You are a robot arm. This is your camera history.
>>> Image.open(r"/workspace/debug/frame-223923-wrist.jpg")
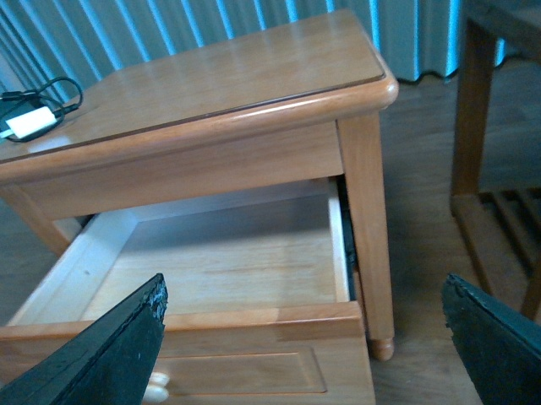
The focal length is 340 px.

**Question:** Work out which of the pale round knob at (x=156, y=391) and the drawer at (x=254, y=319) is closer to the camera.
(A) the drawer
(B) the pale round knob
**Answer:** (A)

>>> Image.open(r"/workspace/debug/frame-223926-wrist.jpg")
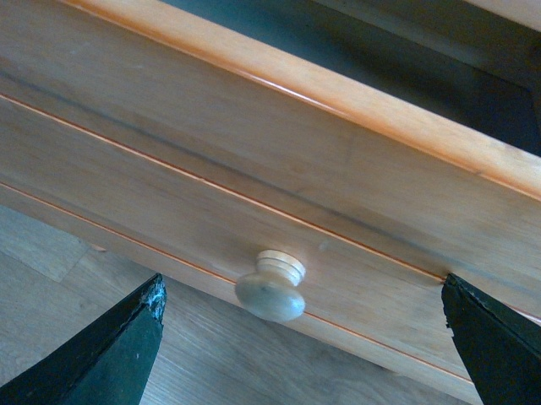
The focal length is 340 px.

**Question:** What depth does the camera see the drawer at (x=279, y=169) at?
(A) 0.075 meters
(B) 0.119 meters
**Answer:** (A)

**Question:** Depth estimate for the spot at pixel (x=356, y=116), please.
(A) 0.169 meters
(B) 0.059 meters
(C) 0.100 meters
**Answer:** (B)

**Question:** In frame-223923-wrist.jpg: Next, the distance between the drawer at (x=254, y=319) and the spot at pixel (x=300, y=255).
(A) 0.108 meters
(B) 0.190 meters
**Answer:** (B)

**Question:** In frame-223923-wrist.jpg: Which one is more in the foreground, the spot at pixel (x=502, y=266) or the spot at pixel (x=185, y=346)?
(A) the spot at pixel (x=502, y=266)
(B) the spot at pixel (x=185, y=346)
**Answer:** (B)

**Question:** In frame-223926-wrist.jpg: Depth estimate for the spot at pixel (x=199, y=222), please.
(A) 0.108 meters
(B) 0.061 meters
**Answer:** (A)

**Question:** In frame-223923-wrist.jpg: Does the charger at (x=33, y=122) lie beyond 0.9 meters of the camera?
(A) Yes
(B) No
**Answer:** (B)

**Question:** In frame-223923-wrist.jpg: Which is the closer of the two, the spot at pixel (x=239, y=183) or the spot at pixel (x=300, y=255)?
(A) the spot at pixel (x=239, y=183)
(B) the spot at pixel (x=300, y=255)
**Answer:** (A)

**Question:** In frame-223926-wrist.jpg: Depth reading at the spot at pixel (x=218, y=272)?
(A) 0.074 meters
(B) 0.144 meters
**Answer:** (B)

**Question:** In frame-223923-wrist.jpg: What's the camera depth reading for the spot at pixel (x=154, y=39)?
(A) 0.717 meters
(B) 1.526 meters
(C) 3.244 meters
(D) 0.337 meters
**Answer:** (B)

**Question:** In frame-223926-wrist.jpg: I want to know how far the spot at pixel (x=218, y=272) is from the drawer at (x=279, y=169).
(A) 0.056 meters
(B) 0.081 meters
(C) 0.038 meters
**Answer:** (B)

